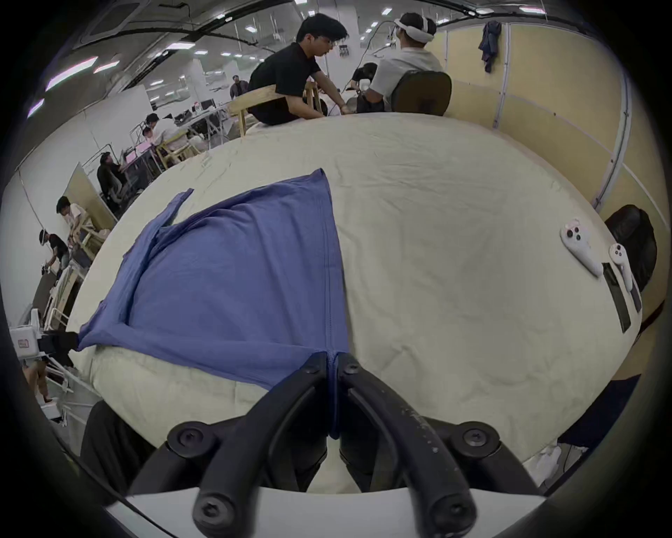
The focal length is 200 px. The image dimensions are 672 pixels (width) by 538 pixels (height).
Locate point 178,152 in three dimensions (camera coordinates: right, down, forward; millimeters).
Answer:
(-2437, -1802, 2064)

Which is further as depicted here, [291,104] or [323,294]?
[291,104]

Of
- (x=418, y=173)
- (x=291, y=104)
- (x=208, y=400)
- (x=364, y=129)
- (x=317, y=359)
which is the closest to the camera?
(x=317, y=359)

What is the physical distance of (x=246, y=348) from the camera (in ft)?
0.529

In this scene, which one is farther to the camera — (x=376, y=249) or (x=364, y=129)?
(x=364, y=129)

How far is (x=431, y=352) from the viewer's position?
15.7 cm

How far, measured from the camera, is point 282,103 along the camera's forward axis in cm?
89.1

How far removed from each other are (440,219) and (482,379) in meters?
0.213

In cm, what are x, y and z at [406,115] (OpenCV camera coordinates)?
(31.8, -70.2, 69.3)

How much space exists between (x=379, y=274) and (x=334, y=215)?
0.119 meters

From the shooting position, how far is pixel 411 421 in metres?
0.054

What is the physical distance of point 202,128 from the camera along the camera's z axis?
13.301ft

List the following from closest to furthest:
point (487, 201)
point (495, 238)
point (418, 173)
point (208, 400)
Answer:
point (208, 400), point (495, 238), point (487, 201), point (418, 173)

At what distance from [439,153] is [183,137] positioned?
354.0 cm

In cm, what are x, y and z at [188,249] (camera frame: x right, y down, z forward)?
(-27.1, -3.7, 29.7)

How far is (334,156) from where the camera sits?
42.1 cm

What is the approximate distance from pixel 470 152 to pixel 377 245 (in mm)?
463

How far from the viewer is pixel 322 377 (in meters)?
0.083

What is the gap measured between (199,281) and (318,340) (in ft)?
0.654

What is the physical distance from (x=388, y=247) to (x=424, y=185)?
0.170 metres

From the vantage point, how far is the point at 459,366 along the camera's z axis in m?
0.143

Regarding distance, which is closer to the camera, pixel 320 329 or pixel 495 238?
pixel 320 329

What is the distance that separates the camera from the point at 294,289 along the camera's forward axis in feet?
0.709
